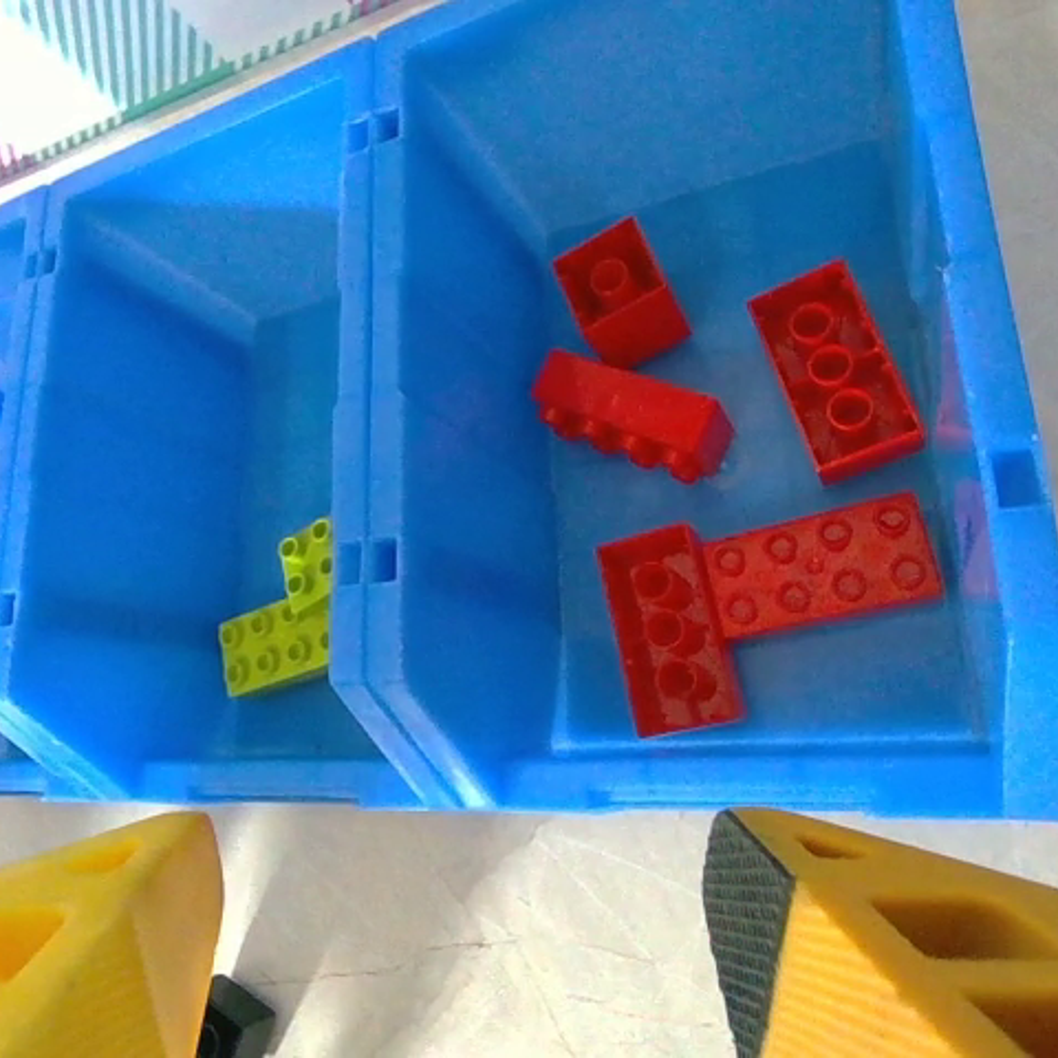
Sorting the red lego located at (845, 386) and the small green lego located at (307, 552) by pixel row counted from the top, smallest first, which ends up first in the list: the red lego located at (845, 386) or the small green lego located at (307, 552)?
the red lego
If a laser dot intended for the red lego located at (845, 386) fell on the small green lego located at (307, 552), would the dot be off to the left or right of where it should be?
left
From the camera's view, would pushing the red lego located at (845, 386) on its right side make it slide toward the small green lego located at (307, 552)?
yes
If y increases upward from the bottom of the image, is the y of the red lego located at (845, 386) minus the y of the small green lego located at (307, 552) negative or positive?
positive
